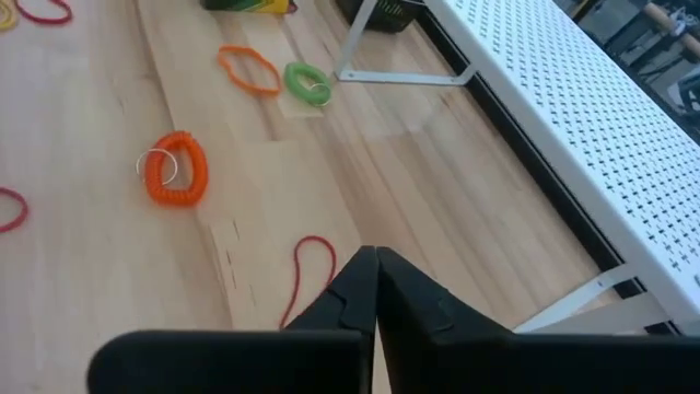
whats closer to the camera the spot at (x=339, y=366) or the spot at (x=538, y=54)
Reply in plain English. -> I'd say the spot at (x=339, y=366).
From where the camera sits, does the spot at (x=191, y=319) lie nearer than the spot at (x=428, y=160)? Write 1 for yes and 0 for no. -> 1
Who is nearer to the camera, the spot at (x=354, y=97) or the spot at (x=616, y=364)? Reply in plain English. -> The spot at (x=616, y=364) sits closer.
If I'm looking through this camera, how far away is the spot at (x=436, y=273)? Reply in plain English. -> That's 11.5 inches.
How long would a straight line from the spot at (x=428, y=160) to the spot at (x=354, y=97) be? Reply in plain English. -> It's about 4.0 inches.
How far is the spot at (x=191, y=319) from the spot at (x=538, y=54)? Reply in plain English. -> Somewhere around 12.0 inches.
